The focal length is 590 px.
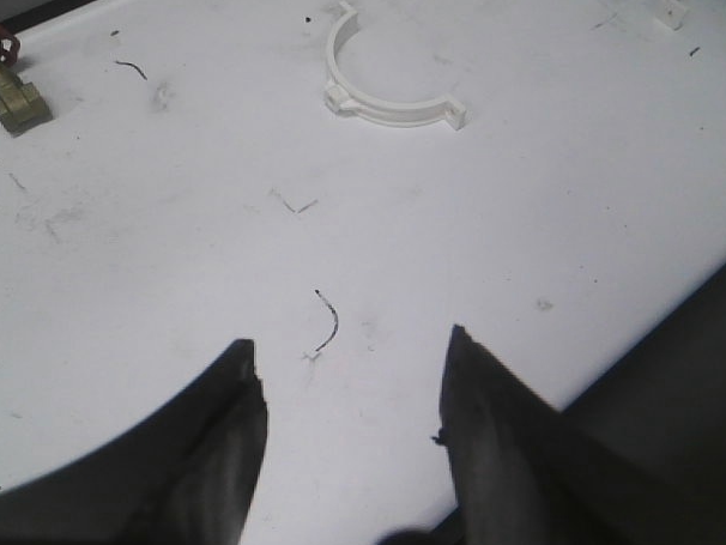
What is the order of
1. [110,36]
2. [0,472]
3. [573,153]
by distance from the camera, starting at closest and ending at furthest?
[0,472] → [573,153] → [110,36]

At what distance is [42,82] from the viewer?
17.92 inches

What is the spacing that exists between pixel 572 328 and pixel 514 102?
0.634 ft

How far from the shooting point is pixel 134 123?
17.38 inches

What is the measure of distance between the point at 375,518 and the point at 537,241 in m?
0.210

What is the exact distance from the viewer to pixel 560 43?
50.1 centimetres

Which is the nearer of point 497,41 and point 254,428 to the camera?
point 254,428

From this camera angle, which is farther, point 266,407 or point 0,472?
point 0,472

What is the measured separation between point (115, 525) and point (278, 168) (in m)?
0.385

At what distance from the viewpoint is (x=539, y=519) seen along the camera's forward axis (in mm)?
78

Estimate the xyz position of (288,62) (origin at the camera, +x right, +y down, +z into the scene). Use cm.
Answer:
(-6.2, -17.2, 47.6)

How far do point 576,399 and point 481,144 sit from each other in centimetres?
19.9

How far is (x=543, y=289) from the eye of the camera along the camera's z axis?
395mm

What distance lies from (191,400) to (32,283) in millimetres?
342

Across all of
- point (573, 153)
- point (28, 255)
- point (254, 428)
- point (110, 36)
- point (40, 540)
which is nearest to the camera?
point (40, 540)

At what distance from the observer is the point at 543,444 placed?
8.2cm

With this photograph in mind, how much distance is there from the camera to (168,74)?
46.5 cm

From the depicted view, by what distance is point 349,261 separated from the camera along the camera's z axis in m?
0.398

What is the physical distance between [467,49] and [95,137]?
1.006ft

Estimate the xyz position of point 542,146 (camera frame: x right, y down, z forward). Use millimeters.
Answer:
(138, -97, 450)

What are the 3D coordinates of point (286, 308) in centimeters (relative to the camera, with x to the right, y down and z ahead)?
(-4.9, 2.3, 38.1)

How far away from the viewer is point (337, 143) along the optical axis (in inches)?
17.42

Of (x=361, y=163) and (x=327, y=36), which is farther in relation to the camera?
(x=327, y=36)
